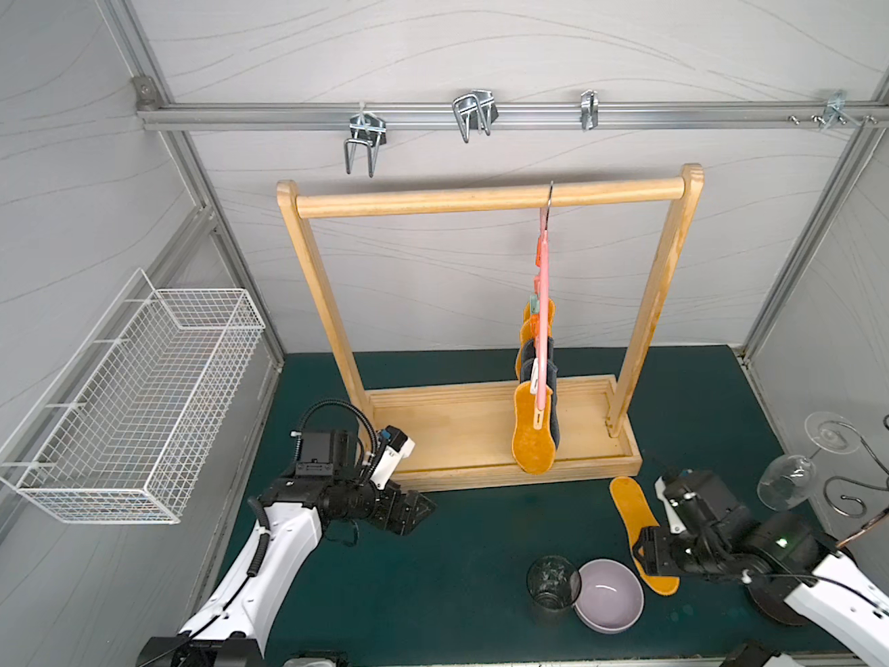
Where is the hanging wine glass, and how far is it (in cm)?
(831, 432), 68.0 cm
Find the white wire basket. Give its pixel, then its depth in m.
(173, 364), 0.776 m
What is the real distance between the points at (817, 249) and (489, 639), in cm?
100.1
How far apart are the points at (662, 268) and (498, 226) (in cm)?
39.4
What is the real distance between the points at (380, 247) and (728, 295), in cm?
79.9
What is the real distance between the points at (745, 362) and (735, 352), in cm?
3.5
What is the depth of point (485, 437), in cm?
111.6
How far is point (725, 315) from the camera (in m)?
1.21
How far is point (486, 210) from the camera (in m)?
0.65
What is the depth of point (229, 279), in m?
1.05
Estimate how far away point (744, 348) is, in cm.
126.5
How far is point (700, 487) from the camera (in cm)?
57.1
